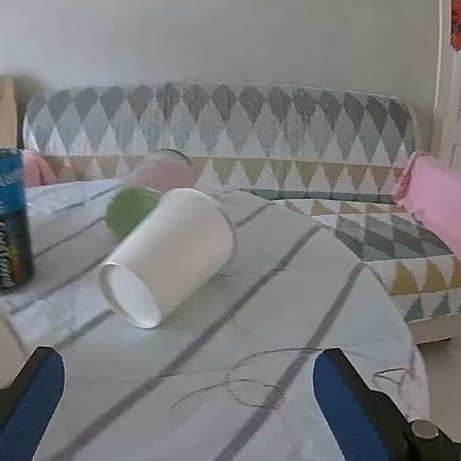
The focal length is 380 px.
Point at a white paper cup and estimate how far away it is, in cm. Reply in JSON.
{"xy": [185, 239], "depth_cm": 24.4}
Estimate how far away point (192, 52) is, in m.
1.355
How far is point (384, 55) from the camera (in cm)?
134.6
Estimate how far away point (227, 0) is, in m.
1.258
